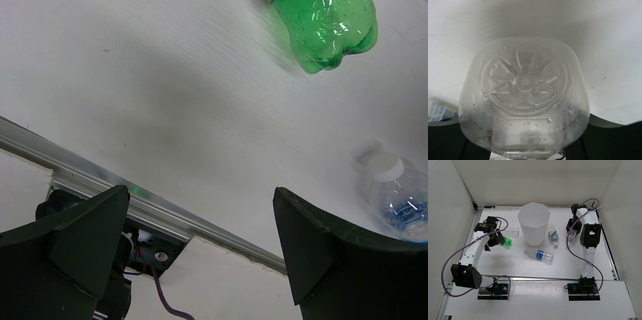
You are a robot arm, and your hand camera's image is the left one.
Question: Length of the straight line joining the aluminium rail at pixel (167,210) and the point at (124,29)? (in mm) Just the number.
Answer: 230

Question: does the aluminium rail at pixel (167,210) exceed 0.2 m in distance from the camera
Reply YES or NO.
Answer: YES

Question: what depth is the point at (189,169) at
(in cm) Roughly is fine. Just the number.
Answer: 33

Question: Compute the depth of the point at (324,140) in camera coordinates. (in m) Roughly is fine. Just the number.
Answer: 0.30

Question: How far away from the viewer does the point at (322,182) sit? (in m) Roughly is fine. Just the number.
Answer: 0.33

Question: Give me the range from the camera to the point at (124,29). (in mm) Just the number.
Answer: 248

